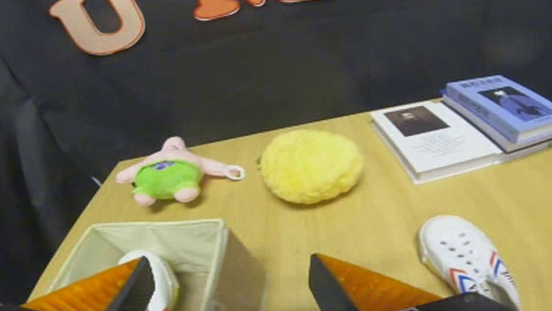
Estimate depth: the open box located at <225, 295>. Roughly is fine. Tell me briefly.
In camera coordinates, the open box located at <225, 295> has a depth of 10 in.
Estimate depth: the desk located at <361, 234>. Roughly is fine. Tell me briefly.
In camera coordinates, the desk located at <361, 234> has a depth of 16 in.
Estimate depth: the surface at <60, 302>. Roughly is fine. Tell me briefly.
In camera coordinates, the surface at <60, 302> has a depth of 3 in.
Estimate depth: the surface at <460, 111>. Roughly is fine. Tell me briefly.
In camera coordinates, the surface at <460, 111> has a depth of 23 in.
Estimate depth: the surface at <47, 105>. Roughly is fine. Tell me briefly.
In camera coordinates, the surface at <47, 105> has a depth of 33 in.
